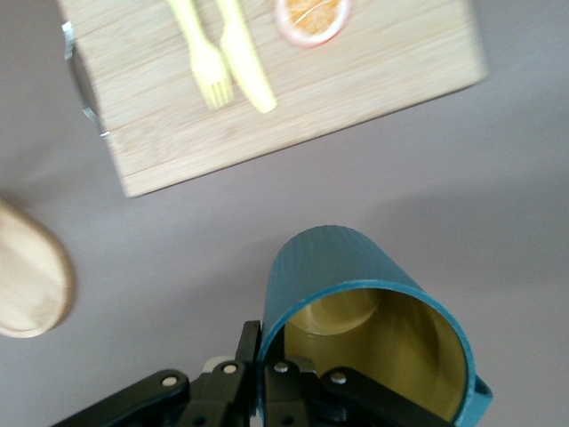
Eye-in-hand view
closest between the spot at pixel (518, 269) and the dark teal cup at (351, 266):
the dark teal cup at (351, 266)
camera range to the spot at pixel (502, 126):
28.1cm
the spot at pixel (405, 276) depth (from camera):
13.8cm
